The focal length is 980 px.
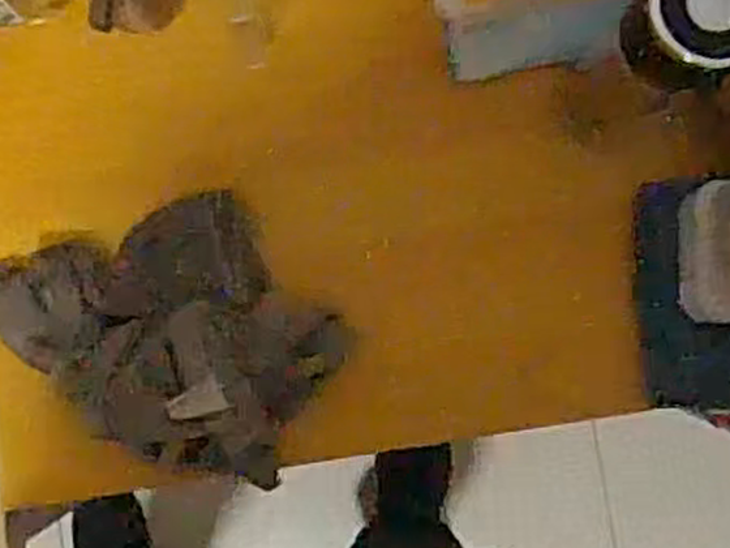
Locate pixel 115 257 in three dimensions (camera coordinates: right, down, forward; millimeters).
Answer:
(-176, -11, 680)

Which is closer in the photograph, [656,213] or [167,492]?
[656,213]

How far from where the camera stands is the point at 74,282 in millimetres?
679

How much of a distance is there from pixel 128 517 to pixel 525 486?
1.995 ft

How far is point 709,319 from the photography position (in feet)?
2.27

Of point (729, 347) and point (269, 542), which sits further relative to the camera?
point (269, 542)

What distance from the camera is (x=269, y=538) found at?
1449 millimetres

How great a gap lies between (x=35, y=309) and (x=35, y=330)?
15mm

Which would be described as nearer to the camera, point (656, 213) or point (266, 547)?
point (656, 213)

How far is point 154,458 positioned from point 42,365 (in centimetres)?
10.4

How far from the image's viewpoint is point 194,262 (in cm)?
67.9

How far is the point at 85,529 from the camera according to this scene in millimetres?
1408

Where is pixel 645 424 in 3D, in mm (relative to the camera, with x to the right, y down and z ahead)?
(418, 224, 1478)

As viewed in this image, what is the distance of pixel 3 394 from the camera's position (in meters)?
0.69

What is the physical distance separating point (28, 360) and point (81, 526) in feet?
2.64

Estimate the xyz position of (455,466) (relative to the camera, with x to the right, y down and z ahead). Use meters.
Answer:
(0.143, 0.304, 1.552)

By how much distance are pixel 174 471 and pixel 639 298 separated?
1.180ft

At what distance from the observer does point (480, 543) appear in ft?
5.01

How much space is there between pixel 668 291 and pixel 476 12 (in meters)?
0.24

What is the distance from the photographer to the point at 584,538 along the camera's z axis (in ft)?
4.92

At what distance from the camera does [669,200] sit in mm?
696
